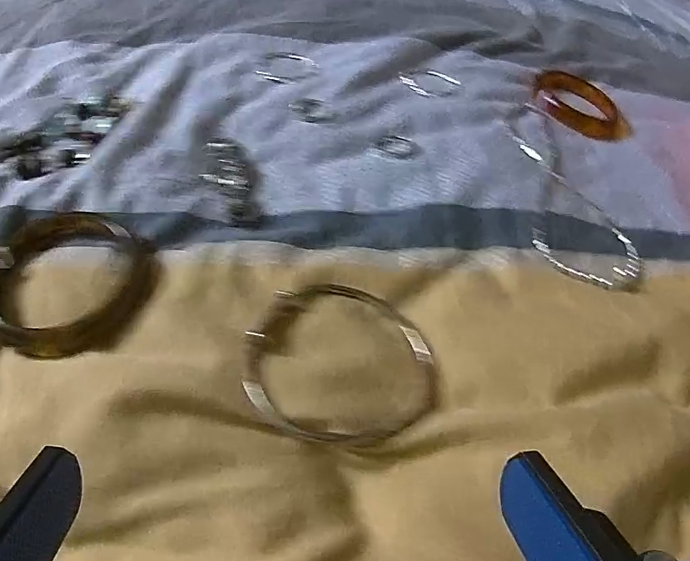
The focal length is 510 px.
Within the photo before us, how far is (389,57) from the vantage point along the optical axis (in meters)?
0.34

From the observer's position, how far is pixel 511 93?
13.28 inches

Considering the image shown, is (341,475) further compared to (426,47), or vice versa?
(426,47)

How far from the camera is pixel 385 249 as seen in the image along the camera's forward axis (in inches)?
8.87

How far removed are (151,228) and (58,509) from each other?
15.2cm

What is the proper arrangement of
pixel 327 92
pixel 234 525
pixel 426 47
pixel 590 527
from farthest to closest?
pixel 426 47
pixel 327 92
pixel 234 525
pixel 590 527

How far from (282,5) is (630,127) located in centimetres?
29.8

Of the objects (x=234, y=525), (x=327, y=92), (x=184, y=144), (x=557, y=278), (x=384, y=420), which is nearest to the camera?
(x=234, y=525)

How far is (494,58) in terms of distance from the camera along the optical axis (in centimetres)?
37.4

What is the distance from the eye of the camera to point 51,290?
186 millimetres

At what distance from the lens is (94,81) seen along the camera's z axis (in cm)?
28.7

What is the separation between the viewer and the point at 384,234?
0.758 ft

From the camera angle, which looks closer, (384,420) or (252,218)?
(384,420)

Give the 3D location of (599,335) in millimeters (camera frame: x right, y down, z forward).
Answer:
(112, 23, 204)

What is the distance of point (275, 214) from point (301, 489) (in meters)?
0.13

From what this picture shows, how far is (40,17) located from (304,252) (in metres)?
0.36

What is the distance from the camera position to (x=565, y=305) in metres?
0.21

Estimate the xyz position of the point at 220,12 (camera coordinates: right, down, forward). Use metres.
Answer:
(-0.096, -0.219, 0.369)

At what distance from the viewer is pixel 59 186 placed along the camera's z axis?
223mm

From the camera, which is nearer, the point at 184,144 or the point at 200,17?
the point at 184,144

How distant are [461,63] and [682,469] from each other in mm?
304

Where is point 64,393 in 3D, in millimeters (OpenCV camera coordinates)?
(-98, 40, 158)

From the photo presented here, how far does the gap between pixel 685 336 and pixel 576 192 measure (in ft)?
0.35
